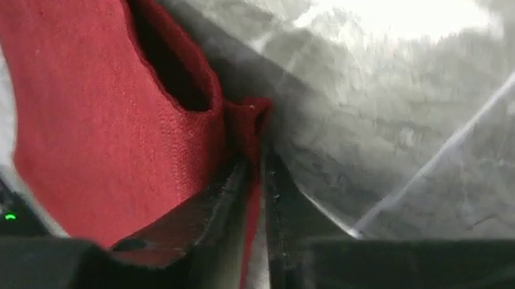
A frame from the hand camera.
Query: How far is the fingertip position from the red cloth at pixel (x=128, y=121)? Give it in cm. Just the number.
Result: 8.3
